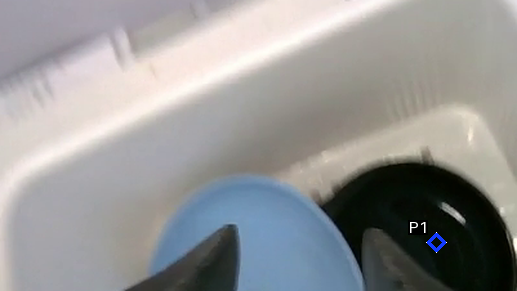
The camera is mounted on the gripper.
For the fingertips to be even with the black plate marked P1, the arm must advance 101 millimetres.
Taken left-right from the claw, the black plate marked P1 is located 82 millimetres right.
